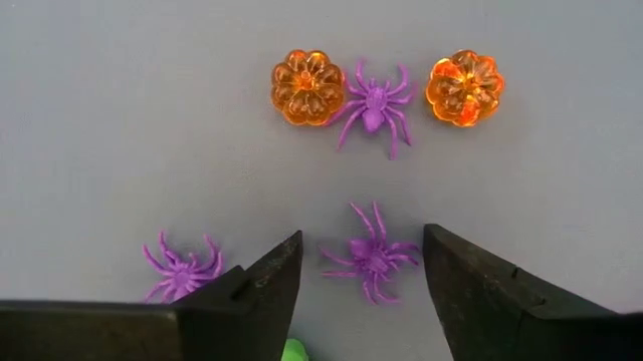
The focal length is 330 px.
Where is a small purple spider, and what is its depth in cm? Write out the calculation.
Position in the image: (188, 276)
Edges: (152, 267), (222, 264)
Span in the image = √((222 - 152)² + (267 - 264)²) = 70 px
True span ≈ 2.1 cm
Depth = focal length × true span / span in the image = 330 × 2.1 / 70 = 9.9 cm
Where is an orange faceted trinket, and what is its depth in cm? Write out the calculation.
Position in the image: (465, 86)
Edges: (454, 125), (475, 53)
Span in the image = √((475 - 454)² + (125 - 53)²) = 75 px
True span ≈ 2.2 cm
Depth = focal length × true span / span in the image = 330 × 2.2 / 75 = 9.7 cm
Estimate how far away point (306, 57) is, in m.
0.097
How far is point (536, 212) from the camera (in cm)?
10.8
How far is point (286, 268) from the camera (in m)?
0.079
